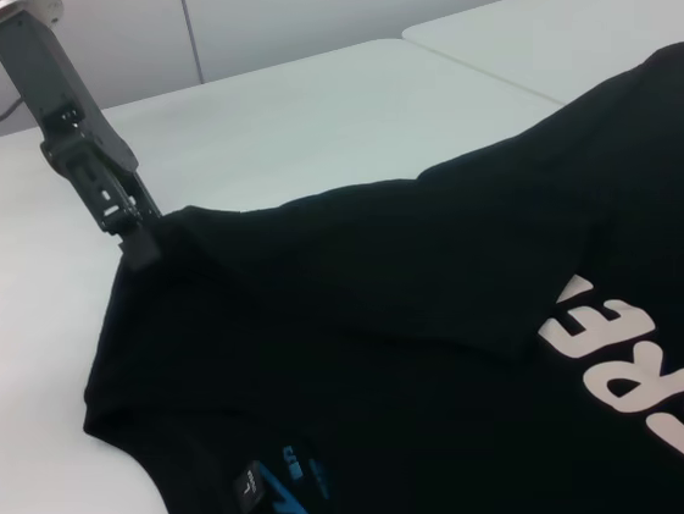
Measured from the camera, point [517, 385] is 33 cm away.
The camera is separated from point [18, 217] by 55 cm.
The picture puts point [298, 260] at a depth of 44 cm.
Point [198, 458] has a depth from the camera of 32 cm.
